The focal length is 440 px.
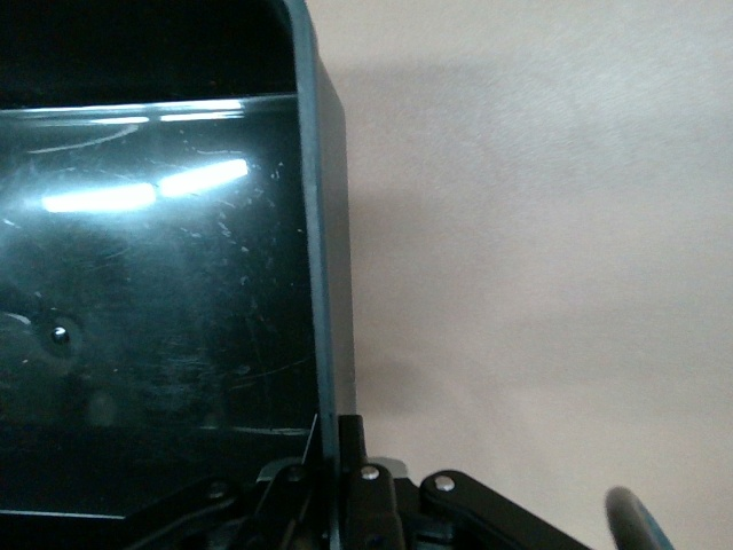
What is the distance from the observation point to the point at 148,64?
14.8 centimetres

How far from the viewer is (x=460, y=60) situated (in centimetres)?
19.3

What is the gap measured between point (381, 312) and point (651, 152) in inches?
5.58

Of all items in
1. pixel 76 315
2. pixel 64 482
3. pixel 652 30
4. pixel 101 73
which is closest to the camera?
pixel 101 73

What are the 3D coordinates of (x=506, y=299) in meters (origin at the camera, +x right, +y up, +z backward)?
(0.067, -0.011, -0.215)

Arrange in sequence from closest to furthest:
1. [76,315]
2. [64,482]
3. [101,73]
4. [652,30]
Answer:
[101,73] < [652,30] < [76,315] < [64,482]

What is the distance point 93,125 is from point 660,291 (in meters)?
0.276

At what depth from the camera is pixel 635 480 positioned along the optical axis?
9.12 inches

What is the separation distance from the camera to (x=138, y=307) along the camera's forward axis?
0.224 meters

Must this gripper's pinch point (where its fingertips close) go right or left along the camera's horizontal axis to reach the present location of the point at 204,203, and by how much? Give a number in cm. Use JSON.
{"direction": "left", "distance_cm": 6.6}

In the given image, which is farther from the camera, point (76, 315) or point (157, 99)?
point (76, 315)

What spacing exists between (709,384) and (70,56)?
0.301m

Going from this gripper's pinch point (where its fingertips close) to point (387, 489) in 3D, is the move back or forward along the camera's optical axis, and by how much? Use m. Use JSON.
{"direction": "back", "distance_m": 0.055}

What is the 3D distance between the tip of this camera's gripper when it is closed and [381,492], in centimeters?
5.9

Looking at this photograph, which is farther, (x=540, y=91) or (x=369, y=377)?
(x=369, y=377)

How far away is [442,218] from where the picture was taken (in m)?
0.209

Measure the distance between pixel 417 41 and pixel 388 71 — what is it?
17 millimetres

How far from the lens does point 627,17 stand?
0.184 m

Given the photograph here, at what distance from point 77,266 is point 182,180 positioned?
0.242ft

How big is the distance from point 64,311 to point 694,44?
319 millimetres

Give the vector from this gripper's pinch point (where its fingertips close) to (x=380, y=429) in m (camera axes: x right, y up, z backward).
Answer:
(0.017, -0.021, -0.070)

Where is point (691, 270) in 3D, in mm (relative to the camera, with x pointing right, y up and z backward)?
(151, 3, -205)

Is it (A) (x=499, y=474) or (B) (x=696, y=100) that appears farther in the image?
(A) (x=499, y=474)

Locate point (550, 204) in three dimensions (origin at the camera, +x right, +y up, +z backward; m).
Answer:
(0.083, 0.033, -0.204)

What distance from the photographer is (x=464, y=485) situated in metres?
0.110

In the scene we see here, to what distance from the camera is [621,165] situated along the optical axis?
0.648 ft

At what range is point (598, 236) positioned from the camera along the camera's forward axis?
0.673ft
